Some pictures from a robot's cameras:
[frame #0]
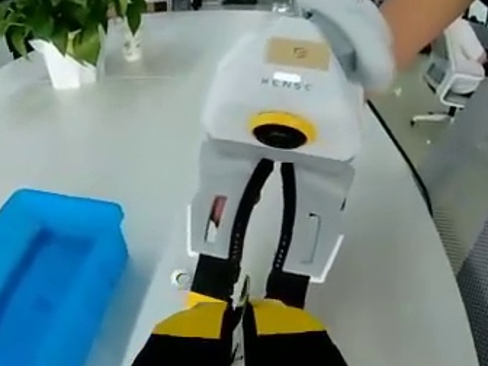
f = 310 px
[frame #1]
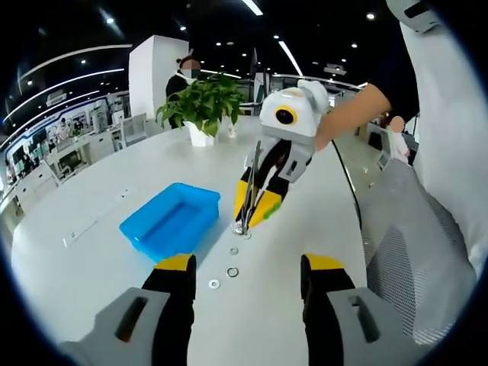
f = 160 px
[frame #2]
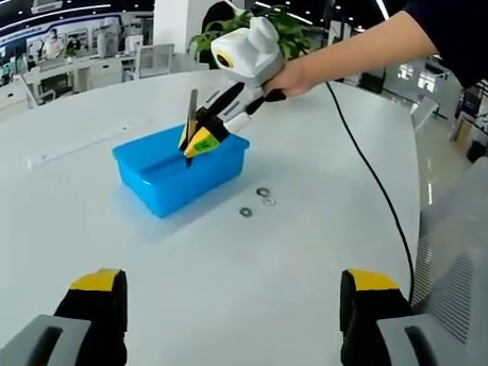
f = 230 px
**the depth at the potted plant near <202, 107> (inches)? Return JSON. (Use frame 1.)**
{"estimate_in": 22.5}

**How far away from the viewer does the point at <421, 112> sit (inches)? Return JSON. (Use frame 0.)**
{"estimate_in": 90.1}

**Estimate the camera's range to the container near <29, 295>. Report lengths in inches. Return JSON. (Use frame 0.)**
{"estimate_in": 7.9}

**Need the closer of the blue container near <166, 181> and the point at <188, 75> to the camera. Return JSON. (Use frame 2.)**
{"estimate": "blue container near <166, 181>"}

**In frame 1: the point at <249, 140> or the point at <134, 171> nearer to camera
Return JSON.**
{"estimate": "point at <134, 171>"}

